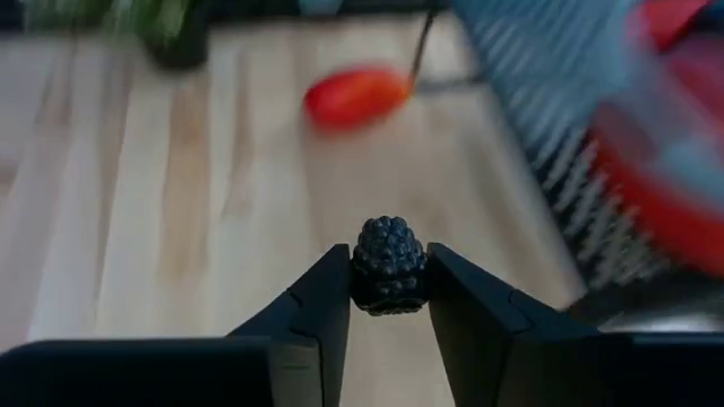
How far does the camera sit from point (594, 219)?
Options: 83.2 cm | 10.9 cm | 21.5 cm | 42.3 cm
21.5 cm

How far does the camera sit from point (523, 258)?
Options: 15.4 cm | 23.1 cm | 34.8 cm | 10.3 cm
34.8 cm

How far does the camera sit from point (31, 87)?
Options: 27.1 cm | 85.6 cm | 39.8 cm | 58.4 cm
39.8 cm

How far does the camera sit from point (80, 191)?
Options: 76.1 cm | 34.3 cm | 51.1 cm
34.3 cm

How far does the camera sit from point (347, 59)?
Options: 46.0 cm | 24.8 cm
46.0 cm

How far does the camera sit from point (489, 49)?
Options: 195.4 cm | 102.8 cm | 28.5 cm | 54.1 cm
28.5 cm

